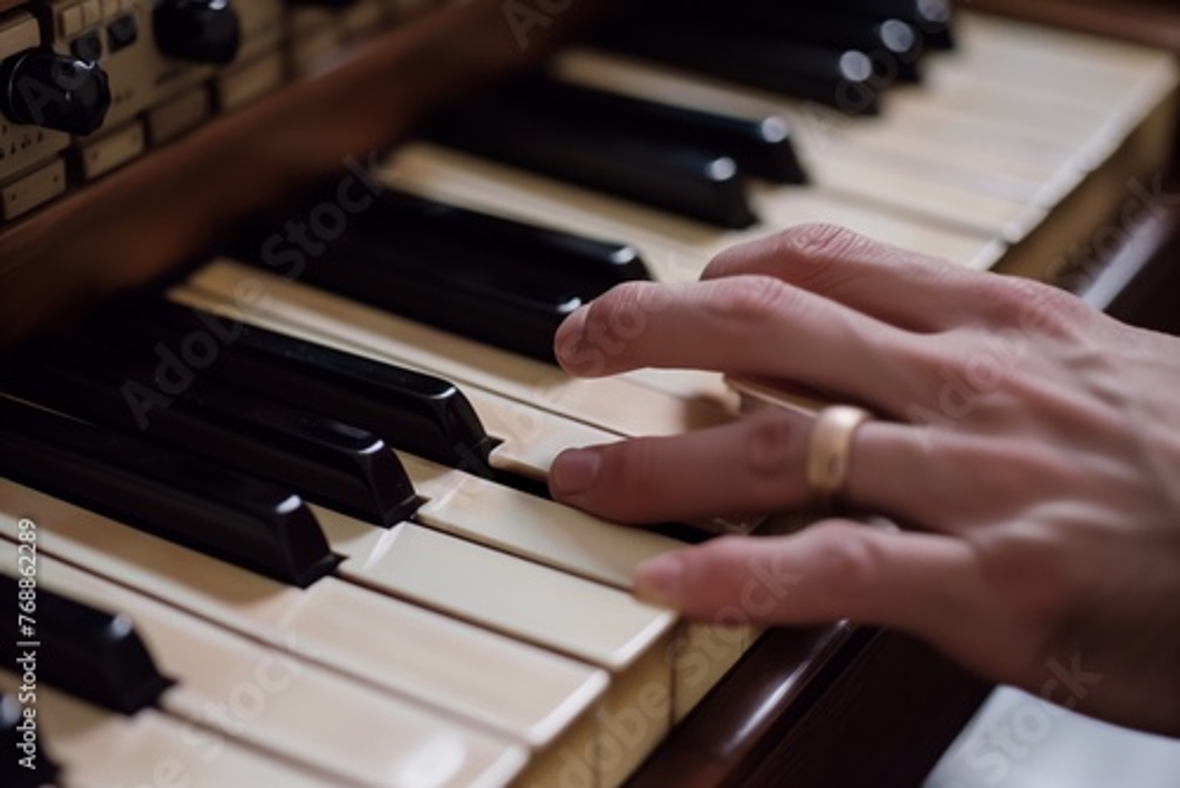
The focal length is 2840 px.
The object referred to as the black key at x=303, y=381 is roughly 0.081 m long.
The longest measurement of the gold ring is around 0.018 m.
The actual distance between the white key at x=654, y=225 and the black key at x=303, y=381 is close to 0.125 m.
